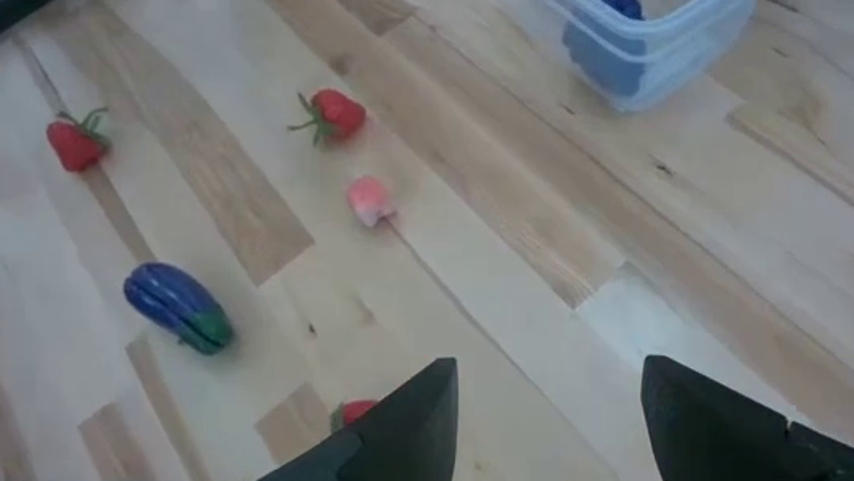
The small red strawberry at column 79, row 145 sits 0.426 meters from the gripper's fingertips.
